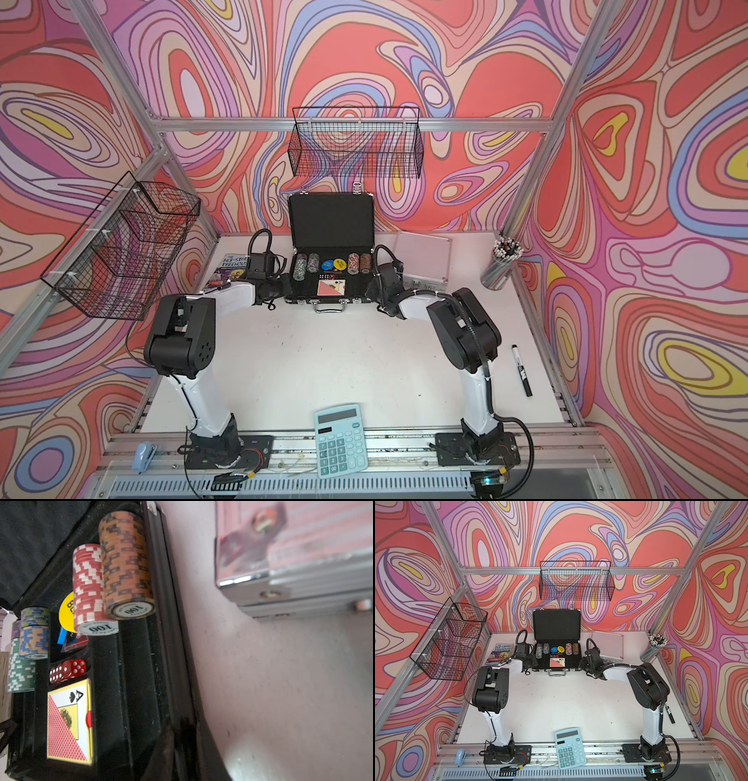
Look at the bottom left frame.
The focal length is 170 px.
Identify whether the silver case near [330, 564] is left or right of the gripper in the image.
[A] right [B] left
[A] right
